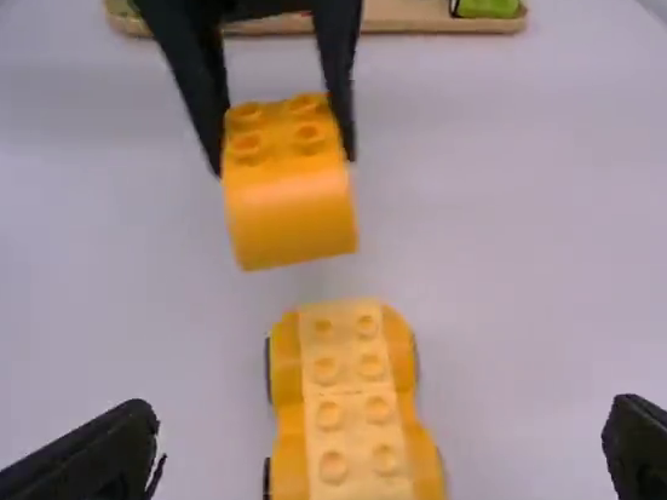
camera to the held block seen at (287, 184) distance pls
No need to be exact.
12 cm
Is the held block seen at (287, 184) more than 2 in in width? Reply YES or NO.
NO
